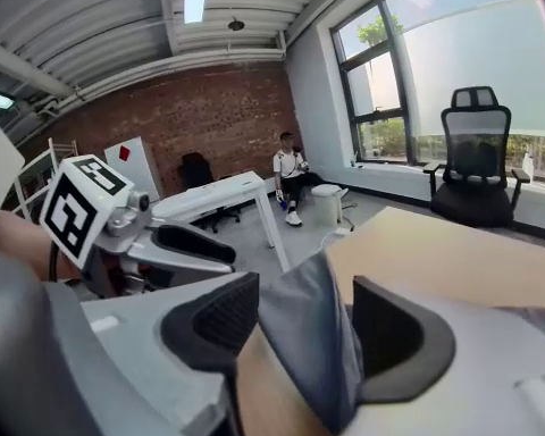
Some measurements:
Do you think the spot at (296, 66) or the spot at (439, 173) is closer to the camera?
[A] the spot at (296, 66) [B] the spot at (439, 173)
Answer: B
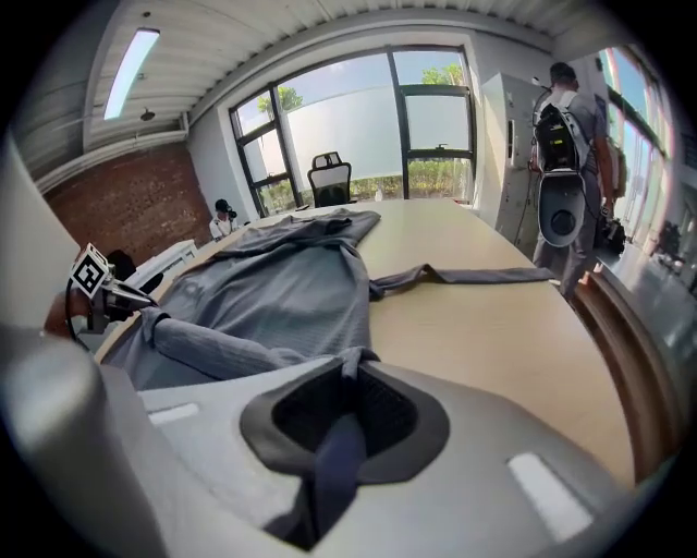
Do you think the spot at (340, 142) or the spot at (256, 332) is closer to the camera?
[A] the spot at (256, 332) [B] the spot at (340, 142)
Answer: A
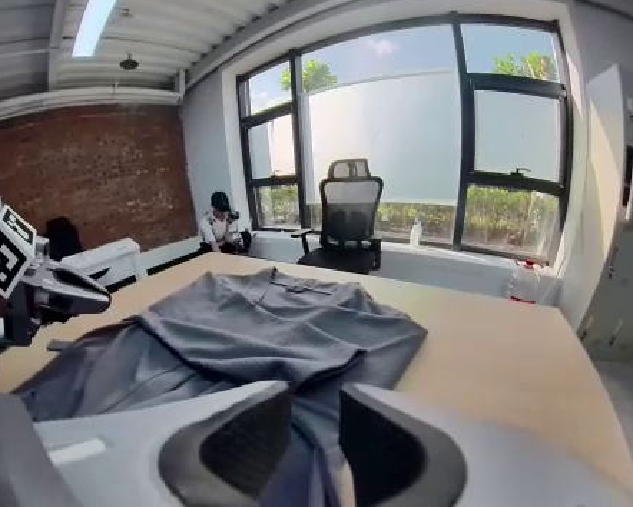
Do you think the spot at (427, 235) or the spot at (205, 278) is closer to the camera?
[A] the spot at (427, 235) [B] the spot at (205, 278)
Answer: B
